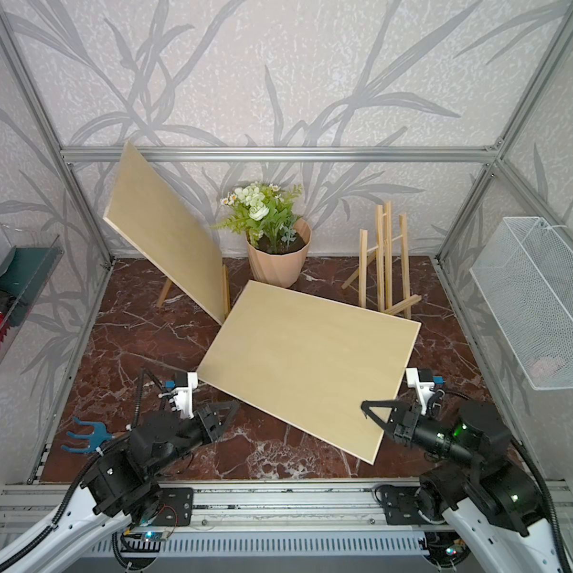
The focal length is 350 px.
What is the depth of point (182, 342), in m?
1.012
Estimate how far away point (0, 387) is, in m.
0.772
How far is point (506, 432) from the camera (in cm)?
51.1
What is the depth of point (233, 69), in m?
0.821
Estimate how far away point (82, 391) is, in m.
0.924
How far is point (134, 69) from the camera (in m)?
0.820
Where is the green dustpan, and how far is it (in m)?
(20, 281), 0.726 m
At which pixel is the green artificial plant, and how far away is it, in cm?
(268, 213), 93.2 cm
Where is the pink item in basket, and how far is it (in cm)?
(541, 368), 72.7 cm
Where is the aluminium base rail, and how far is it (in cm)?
(232, 528), 73.3 cm
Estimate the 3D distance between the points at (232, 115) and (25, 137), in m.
0.505
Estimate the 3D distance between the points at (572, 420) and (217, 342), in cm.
81.9
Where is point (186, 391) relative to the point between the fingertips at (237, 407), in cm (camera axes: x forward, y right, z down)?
-4.6, -9.7, -4.6
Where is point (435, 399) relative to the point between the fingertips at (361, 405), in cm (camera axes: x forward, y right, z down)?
-3.8, 12.4, -2.2
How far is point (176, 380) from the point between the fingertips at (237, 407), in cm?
14.3
